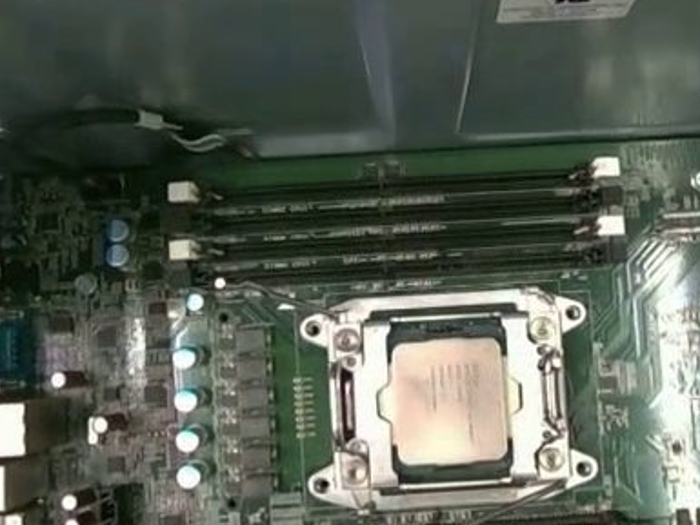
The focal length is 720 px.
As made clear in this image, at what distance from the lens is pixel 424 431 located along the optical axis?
24.8cm

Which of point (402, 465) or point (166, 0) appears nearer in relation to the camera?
point (166, 0)

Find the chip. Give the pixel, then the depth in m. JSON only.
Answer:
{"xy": [453, 404], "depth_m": 0.248}

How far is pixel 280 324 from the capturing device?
0.868ft

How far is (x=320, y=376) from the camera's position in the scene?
26.1cm

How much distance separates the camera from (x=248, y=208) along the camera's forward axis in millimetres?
268

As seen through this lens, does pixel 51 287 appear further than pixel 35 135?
Yes

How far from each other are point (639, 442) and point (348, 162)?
147 mm

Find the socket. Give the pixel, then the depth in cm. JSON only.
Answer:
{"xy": [350, 411], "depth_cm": 25.5}

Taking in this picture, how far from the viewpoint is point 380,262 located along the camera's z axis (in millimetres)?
262

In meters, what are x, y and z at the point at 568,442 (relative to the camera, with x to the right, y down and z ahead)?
(0.078, 0.064, 0.250)

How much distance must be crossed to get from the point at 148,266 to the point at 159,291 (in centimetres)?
1.0

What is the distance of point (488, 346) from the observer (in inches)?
9.79

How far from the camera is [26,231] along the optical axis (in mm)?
277

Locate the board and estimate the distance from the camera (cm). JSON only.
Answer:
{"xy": [691, 389], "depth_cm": 24.8}

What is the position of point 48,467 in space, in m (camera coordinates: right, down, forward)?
(-0.105, 0.072, 0.263)

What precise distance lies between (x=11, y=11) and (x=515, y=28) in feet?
0.34

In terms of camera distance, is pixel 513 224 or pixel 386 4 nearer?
pixel 386 4

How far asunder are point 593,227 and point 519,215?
0.03 m

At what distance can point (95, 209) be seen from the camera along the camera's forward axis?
276 millimetres
